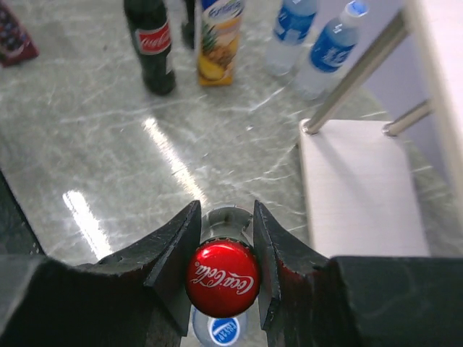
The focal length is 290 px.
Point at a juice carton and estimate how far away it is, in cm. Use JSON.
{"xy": [221, 14], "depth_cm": 41.4}
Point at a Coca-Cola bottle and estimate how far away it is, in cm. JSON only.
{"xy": [145, 14], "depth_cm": 38.5}
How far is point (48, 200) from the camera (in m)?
0.478
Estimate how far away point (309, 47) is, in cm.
65.0
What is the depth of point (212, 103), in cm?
57.5
